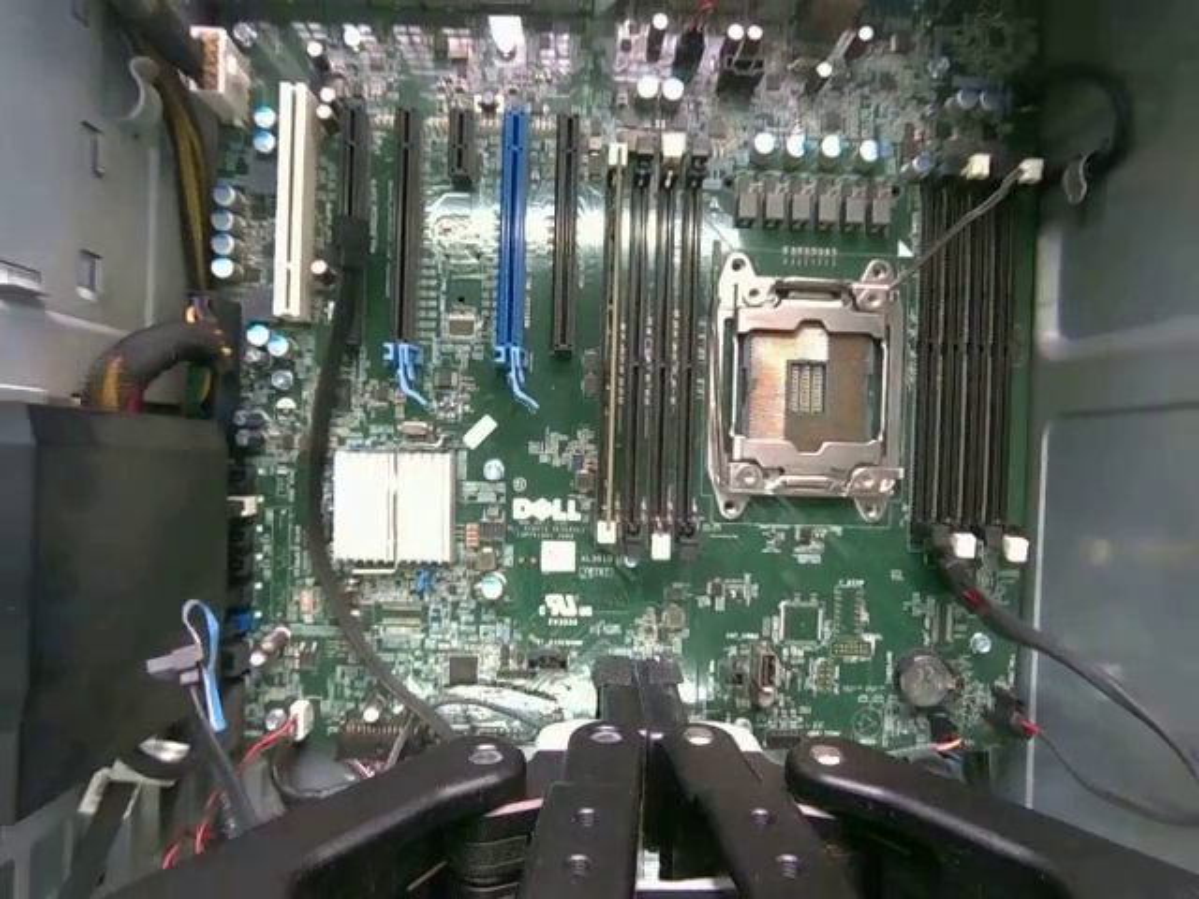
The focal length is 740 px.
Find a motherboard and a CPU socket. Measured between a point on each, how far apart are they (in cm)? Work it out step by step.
Motherboard: pixel (664, 412), depth ~ 28.8 cm
CPU socket: pixel (806, 351), depth ~ 28.9 cm
Difference in the image plane ~ 6.1 cm
Depth difference = 28.9 - 28.8 = 0.1 cm
Total distance = sqrt(difference in the image plane**2 + depth difference**2) = sqrt(6.1**2 + 0.1**2) = 6.1 cm
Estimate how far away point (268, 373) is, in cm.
28.6
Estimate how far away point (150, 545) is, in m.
0.21
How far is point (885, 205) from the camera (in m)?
0.28
